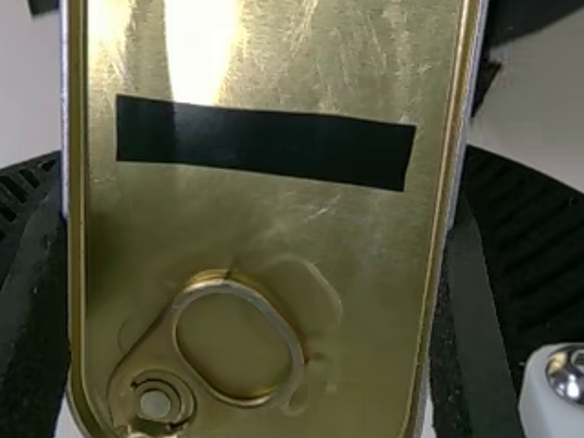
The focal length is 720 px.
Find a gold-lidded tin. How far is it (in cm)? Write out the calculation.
Location: (271, 44)
Opposite edges: (65, 145), (454, 192)
Span in pixels = sqrt((454 - 65)^2 + (192 - 145)^2) = 392 px
True span ≈ 5.3 cm
Distance = focal length * true span / span in pixels = 720 * 5.3 / 392 = 9.7 cm
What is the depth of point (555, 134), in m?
0.289
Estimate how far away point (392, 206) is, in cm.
9.7
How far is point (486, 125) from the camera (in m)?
0.290
